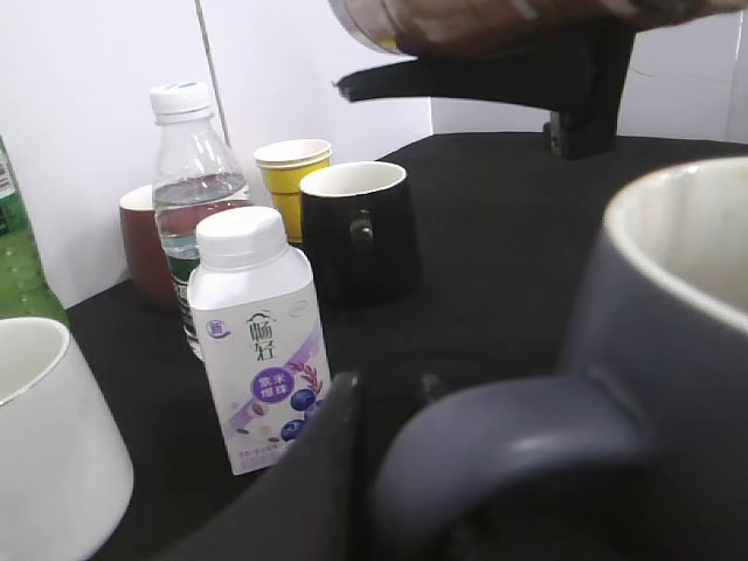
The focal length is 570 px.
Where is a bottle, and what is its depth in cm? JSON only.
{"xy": [253, 297], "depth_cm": 24.8}
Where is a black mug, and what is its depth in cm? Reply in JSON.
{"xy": [357, 205], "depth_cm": 38.6}
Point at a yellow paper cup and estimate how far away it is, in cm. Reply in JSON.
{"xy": [284, 163], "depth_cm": 50.0}
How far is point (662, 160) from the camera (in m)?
0.63
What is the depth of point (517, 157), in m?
0.70
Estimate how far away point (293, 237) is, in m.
0.51
